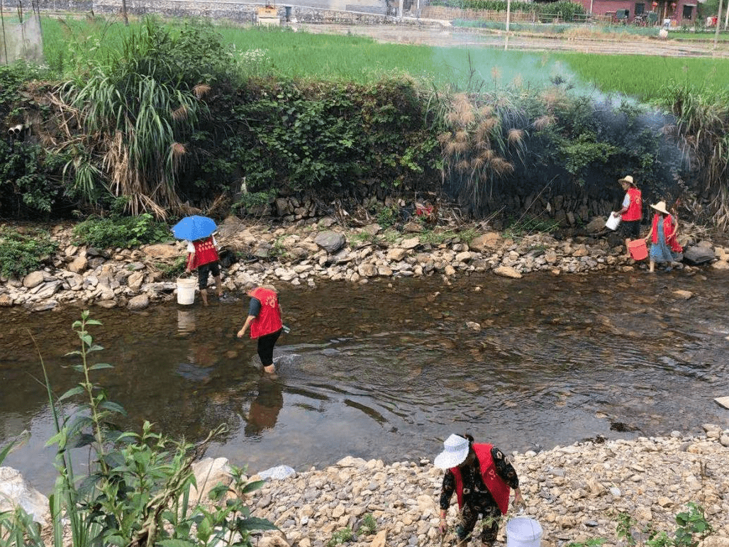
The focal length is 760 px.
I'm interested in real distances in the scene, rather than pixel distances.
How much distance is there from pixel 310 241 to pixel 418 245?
1708 millimetres

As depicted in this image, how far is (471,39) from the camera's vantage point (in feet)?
71.0

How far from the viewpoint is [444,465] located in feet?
15.8

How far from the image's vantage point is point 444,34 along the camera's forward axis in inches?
933

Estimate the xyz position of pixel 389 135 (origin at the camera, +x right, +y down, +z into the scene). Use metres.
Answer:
(0.43, -2.35, 12.86)

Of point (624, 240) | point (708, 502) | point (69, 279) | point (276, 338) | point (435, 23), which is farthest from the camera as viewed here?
point (435, 23)

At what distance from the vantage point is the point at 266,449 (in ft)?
23.1

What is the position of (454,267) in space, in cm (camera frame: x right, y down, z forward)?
(139, -10, 1174)

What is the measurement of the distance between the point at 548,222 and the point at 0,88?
9.06m

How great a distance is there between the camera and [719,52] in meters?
24.7

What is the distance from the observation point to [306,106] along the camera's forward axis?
41.2ft

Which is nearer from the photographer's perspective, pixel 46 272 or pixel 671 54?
pixel 46 272

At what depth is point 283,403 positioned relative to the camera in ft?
25.8

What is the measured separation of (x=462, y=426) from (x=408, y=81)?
726 cm

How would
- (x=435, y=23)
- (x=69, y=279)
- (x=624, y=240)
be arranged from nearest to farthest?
(x=69, y=279), (x=624, y=240), (x=435, y=23)

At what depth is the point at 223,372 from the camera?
27.8ft

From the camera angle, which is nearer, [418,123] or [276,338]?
[276,338]

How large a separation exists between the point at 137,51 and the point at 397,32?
15.1 meters

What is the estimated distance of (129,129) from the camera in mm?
11339

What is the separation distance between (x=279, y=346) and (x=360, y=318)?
1.34 m

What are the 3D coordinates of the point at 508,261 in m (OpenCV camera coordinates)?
(2.27, -0.19, 11.99)

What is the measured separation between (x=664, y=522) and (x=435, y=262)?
21.6 feet

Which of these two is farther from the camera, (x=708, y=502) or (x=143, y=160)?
(x=143, y=160)
